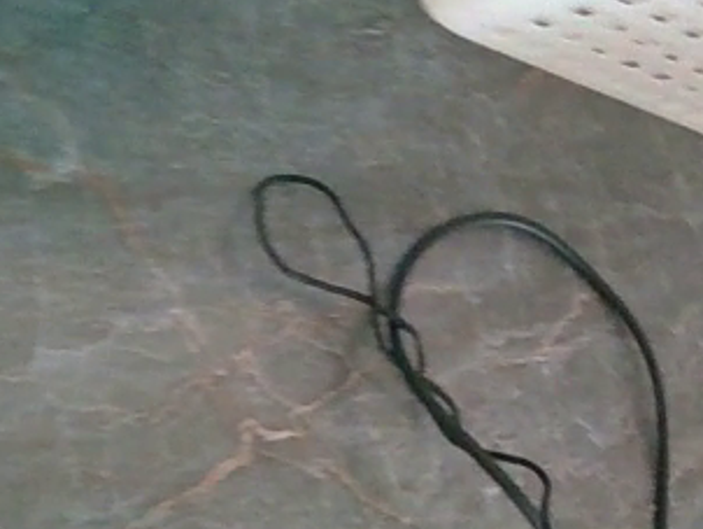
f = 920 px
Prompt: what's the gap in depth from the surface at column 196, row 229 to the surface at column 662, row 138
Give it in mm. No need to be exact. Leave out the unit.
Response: 88

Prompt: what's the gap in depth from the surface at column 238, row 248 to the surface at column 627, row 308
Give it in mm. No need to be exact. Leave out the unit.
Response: 57

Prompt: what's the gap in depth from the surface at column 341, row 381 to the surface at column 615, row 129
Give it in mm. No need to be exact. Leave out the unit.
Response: 67

